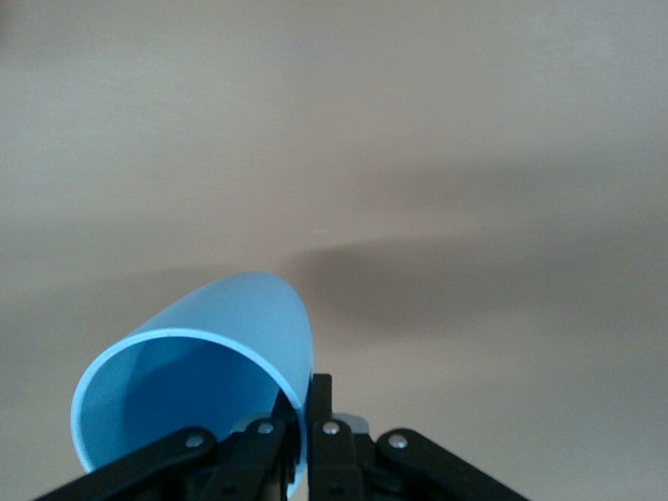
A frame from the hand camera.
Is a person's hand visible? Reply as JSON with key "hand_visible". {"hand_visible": false}
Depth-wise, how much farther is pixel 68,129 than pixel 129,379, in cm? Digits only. 12.7
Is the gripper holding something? Yes, it is.
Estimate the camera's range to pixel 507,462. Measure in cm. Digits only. 36.3
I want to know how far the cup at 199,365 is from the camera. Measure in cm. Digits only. 19.9
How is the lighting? The lighting is soft and somewhat dim, with blurry shadows on the surface.
